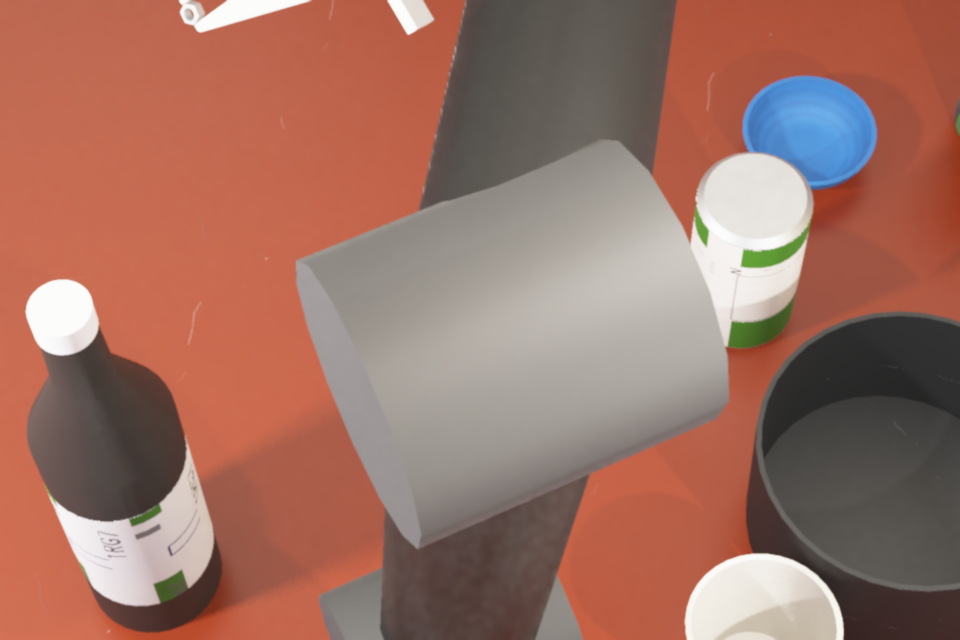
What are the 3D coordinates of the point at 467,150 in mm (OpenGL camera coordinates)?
(-4, 51, -661)

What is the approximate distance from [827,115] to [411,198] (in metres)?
0.272

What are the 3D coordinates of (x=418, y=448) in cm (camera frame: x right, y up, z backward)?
(-1.7, -3.6, -60.4)

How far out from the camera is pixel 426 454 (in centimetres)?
60.5

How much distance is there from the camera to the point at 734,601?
1.204 meters

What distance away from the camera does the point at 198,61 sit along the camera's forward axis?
144.4cm

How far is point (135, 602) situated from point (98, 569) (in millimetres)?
40

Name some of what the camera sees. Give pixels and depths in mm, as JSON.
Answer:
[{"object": "bowl", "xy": [812, 128], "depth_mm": 1403}, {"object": "nut", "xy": [197, 12], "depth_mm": 1022}]

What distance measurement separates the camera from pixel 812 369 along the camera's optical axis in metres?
1.250

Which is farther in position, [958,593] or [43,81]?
[43,81]

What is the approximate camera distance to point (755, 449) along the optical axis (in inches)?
46.96

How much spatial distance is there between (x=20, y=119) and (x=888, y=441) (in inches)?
23.33

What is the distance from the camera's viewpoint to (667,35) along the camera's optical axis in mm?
722

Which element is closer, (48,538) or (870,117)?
(48,538)

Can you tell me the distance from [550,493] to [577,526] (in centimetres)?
58.0

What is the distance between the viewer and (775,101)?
139.9 centimetres

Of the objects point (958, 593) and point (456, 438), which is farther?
point (958, 593)

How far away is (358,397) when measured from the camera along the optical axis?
0.634 m
